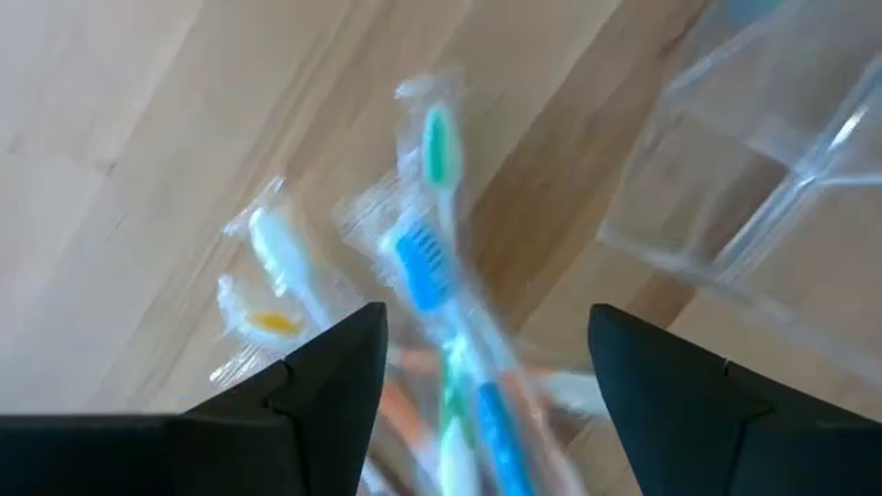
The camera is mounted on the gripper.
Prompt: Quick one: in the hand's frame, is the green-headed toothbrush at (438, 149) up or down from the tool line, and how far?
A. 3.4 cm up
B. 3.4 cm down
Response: A.

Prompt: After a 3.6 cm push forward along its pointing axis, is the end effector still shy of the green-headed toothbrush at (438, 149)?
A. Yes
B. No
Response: A.

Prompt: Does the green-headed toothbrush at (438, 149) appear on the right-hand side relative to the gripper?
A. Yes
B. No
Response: B.

